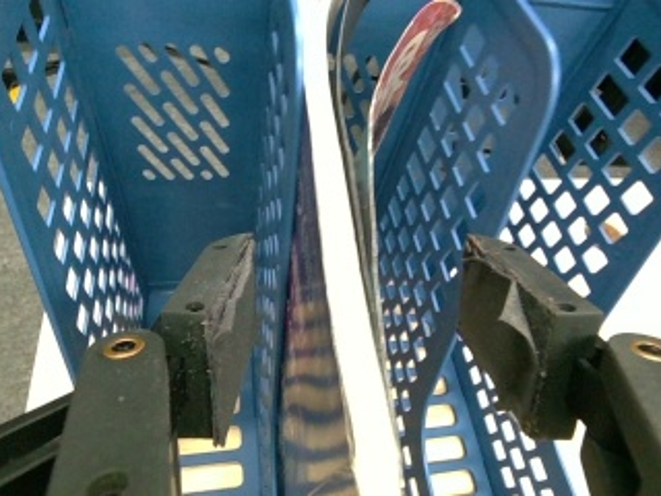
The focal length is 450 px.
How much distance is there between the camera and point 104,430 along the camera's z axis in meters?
0.055

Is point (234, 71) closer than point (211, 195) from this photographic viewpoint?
Yes

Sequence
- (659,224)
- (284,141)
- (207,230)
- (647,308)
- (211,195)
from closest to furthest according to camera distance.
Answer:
(284,141), (659,224), (211,195), (207,230), (647,308)

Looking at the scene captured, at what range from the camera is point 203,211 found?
282mm

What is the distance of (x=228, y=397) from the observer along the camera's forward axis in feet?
0.272

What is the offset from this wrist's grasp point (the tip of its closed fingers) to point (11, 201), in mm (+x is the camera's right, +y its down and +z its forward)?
(-98, -21, 11)

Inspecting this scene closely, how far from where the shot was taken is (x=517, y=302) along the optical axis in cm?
8.4

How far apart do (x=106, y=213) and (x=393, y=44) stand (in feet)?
0.538

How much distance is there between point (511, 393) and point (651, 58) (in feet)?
0.632

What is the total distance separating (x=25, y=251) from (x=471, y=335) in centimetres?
13.1

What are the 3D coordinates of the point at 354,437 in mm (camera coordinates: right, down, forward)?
(4, 32, 76)

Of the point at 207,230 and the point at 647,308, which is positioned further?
the point at 647,308

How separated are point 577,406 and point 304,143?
0.093m

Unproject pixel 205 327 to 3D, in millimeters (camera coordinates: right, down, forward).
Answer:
(-21, 13, 74)

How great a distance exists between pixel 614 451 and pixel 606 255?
190 mm

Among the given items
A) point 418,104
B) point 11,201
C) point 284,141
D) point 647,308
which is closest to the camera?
point 11,201

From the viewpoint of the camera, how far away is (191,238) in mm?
300

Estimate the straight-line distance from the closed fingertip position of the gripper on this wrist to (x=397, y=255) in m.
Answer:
0.165

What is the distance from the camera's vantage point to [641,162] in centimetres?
20.8

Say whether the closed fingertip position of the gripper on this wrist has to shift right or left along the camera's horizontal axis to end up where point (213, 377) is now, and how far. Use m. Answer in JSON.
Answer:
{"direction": "left", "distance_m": 0.027}

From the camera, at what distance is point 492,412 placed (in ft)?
1.057

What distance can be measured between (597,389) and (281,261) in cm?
11.4

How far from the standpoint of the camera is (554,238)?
0.907 feet

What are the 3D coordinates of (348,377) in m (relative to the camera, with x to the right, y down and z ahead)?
(0.003, 0.023, 0.081)

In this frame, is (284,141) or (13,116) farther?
(284,141)

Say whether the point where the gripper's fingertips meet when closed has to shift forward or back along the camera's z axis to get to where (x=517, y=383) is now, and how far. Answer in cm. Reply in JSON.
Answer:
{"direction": "back", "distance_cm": 3.1}

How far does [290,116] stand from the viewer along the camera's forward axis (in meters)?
0.143
